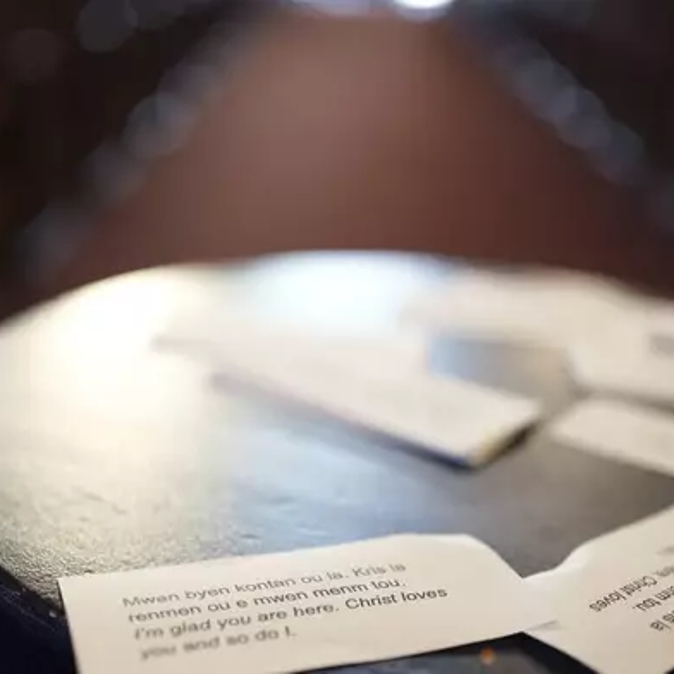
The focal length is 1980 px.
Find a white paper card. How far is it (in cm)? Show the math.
Position in the image: (380, 394)
Endpoints: (212, 349), (521, 428)
Apparent size = √((521 − 212)² + (428 − 349)²) = 319 px
True size ≈ 7.5 cm
Depth = focal length × true size / apparent size = 1980 × 7.5 / 319 = 46.6 cm
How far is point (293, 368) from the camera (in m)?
0.480
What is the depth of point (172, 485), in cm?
41.5
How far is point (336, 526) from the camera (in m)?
0.401
